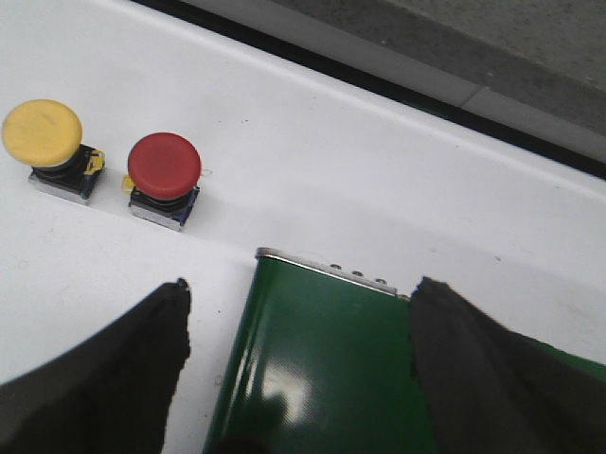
<question>Looking at the gripper, is the yellow button @ (41, 130) off to its left or its right?</question>
<answer>Left, no doubt.</answer>
<question>For the tool to point directly at the yellow button @ (41, 130), does it move up or down in the camera picture?</question>
<answer>Up, toward the yellow button @ (41, 130).</answer>
<question>In the direction the gripper is pointing, how far off is the yellow button @ (41, 130)?</question>
<answer>Approximately 14.7 cm.</answer>
